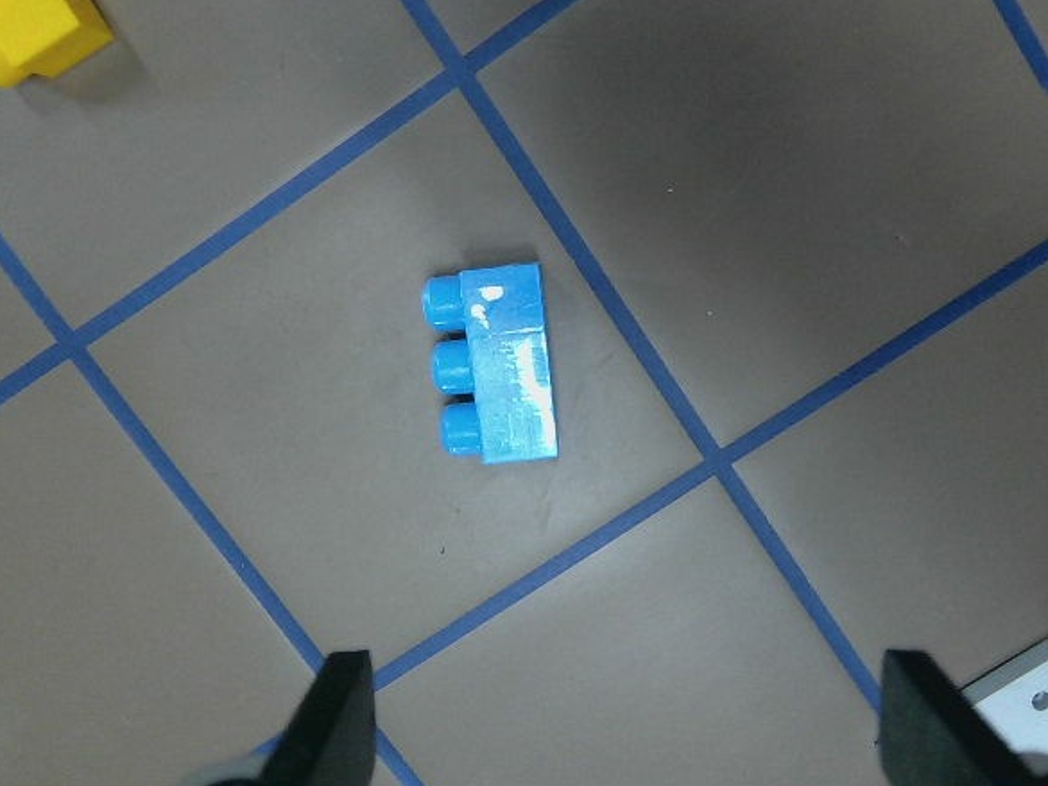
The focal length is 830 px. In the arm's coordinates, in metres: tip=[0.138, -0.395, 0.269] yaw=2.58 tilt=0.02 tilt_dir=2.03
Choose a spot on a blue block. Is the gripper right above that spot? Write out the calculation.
Blue block: pixel (500, 366)
Spot straight below the gripper: (586, 414)
Gap right in the image: about -0.041 m
Gap up in the image: about 0.031 m
Image right, in the arm's axes = (cos(yaw), sin(yaw)) = (cos(2.58), sin(2.58)) = (-0.846, 0.533)
Image up, in the arm's axes = (-sin(yaw), cos(yaw)) = (-0.533, -0.846)
Move = gap right * image right + gap up * image up = -0.041 * (-0.846, 0.533) + 0.031 * (-0.533, -0.846) = (0.018, -0.048) m
Target = tip + move = (0.138, -0.395) + (0.018, -0.048) = (0.156, -0.443) m
Length of the move = sqrt(0.018^2 + (-0.048)^2) = 0.051 m
Lined up (within 0.02 m)? 0.051 >= 0.02, so no
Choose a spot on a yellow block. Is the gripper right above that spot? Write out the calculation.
Yellow block: pixel (47, 25)
Spot straight below the gripper: (586, 414)
Gap right in the image: about -0.238 m
Gap up in the image: about 0.188 m
Image right, in the arm's axes = (cos(yaw), sin(yaw)) = (cos(2.58), sin(2.58)) = (-0.846, 0.533)
Image up, in the arm's axes = (-sin(yaw), cos(yaw)) = (-0.533, -0.846)
Move = gap right * image right + gap up * image up = -0.238 * (-0.846, 0.533) + 0.188 * (-0.533, -0.846) = (0.101, -0.286) m
Target = tip + move = (0.138, -0.395) + (0.101, -0.286) = (0.239, -0.681) m
Length of the move = sqrt(0.101^2 + (-0.286)^2) = 0.303 m
Lined up (within 0.02 m)? 0.303 >= 0.02, so no
